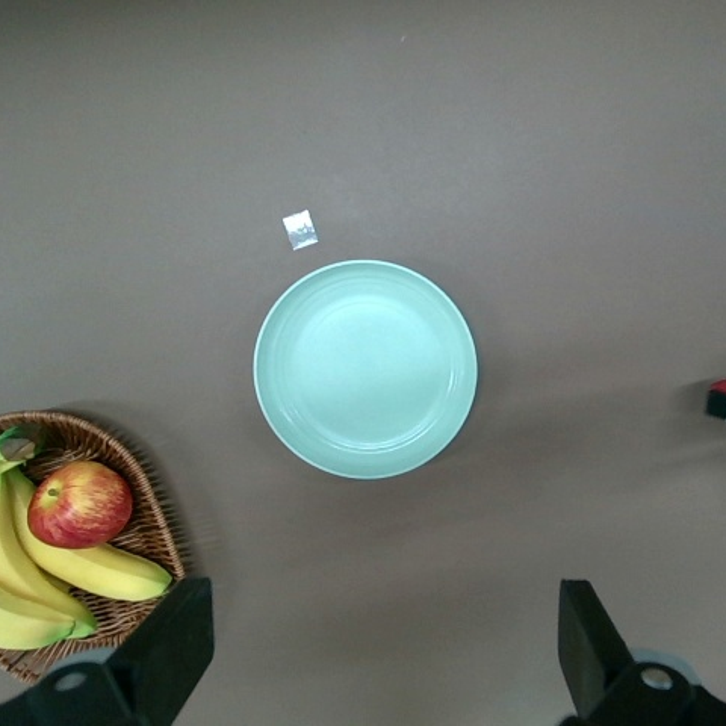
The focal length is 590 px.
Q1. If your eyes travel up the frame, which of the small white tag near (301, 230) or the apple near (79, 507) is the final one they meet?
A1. The small white tag

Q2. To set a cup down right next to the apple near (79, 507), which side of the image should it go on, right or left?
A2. Left

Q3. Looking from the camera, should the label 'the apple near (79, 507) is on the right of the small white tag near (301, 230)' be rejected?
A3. Yes

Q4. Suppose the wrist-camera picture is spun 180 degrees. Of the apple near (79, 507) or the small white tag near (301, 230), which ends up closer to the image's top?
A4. The apple

